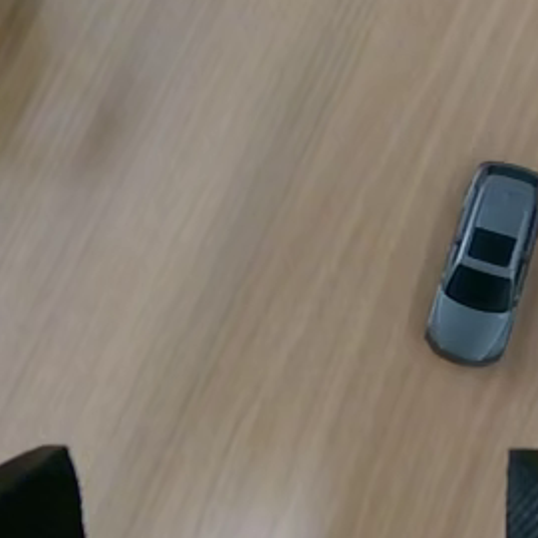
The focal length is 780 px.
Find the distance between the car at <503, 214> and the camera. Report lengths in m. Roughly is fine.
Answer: 0.25
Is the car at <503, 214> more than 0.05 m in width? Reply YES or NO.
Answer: NO
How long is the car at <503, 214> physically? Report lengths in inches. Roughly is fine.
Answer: 3
